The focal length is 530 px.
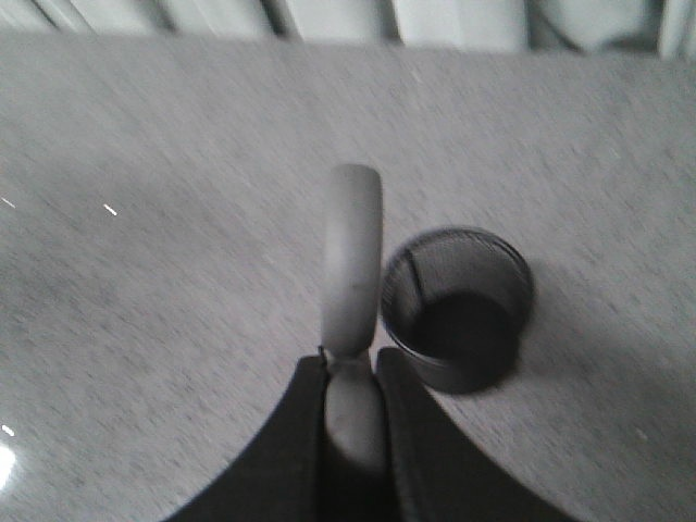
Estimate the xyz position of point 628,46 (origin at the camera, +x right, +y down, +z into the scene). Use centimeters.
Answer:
(25.5, -18.8, 49.8)

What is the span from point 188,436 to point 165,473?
2.9 centimetres

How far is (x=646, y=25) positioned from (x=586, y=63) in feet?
0.240

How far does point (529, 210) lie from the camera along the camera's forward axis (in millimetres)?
430

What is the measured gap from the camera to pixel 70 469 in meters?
0.414

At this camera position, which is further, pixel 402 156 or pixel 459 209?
pixel 402 156

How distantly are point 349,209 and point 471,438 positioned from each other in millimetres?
306

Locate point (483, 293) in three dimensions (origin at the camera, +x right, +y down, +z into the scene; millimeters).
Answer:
(98, 32, 397)

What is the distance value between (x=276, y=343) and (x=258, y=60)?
1.099 feet

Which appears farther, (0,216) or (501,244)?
(0,216)

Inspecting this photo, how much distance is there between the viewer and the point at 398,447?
0.077 metres

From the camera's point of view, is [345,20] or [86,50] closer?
[345,20]

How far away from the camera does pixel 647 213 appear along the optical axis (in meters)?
0.407

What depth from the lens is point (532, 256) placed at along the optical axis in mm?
411

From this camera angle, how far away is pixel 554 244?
41.2cm

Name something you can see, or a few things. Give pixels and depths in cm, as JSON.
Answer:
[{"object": "scissors", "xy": [353, 256], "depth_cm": 9.5}, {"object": "bucket", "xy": [457, 310], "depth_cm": 40.0}]

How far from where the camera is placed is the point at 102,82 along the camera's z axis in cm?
64.0

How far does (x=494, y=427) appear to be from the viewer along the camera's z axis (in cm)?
36.0
